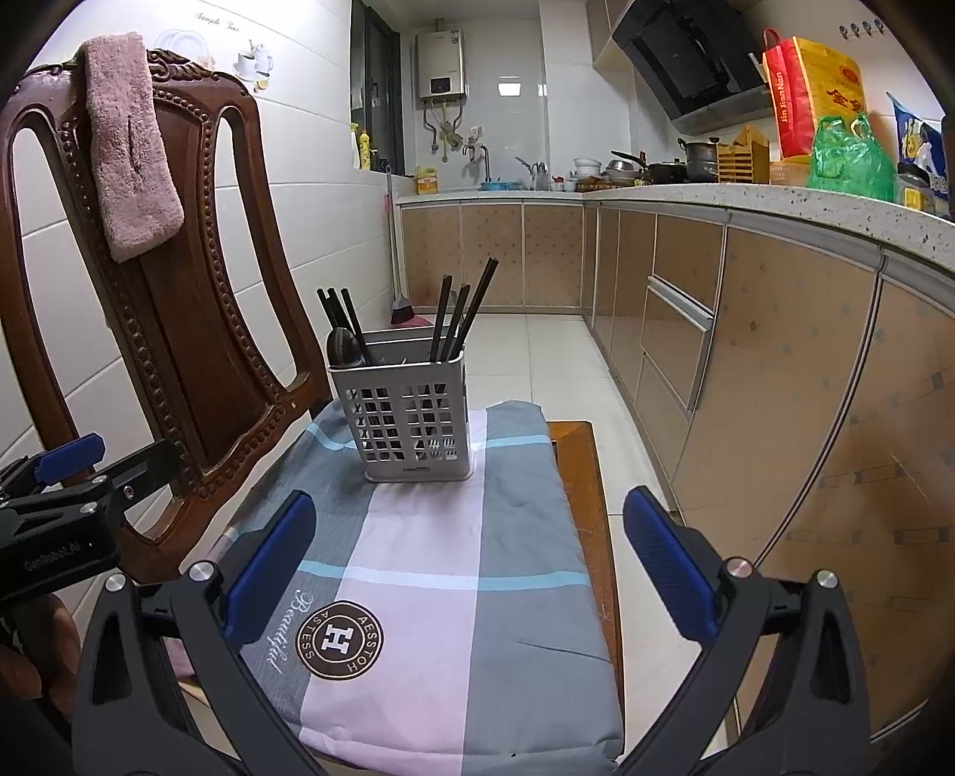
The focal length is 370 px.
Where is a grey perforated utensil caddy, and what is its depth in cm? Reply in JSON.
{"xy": [406, 407], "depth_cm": 38.4}
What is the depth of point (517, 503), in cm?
37.9
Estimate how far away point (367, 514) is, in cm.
38.5
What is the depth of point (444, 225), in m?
2.11
